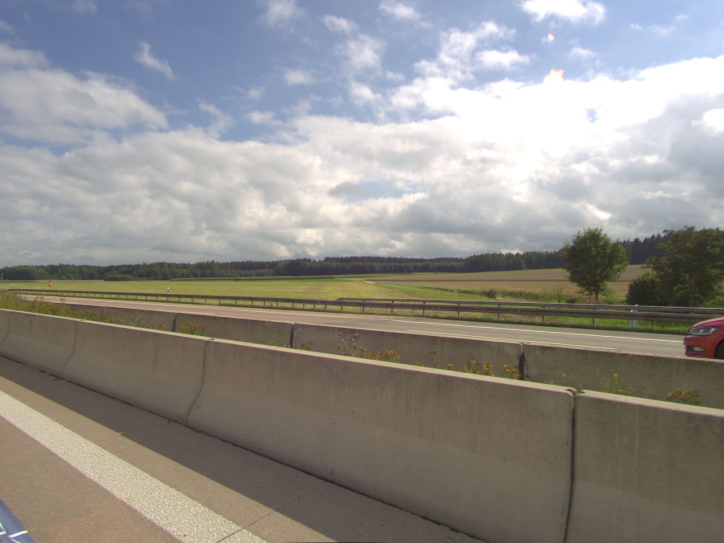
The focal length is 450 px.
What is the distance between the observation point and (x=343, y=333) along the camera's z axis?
45.4ft

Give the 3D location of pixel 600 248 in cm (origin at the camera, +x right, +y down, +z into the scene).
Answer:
(2154, -207, 4213)

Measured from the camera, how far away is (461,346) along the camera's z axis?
38.1 feet

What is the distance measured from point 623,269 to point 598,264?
2935 mm

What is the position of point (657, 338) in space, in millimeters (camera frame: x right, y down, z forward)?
(9257, 2058, 14667)

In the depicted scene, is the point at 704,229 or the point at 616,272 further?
the point at 616,272

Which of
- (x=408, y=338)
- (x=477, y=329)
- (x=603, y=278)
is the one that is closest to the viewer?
(x=408, y=338)

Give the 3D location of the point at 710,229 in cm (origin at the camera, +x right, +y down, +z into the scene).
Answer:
(2483, -291, 3355)

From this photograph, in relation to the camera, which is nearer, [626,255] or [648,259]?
[648,259]

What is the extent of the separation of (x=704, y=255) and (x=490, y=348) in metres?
30.9

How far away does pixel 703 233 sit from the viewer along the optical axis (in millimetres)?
33033

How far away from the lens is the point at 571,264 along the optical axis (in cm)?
4336

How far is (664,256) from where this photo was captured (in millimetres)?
37386

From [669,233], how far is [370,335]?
106 feet

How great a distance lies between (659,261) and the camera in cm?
3497

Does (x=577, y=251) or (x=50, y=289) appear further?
(x=50, y=289)

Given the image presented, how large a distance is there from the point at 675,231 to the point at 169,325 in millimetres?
38786

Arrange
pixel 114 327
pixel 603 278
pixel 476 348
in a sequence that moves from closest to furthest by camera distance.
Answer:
pixel 114 327, pixel 476 348, pixel 603 278

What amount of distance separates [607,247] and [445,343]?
119 feet

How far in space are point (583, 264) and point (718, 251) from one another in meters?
12.7

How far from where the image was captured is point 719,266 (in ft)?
107

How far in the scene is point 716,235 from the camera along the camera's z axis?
111 ft

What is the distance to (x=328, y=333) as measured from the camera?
45.6ft
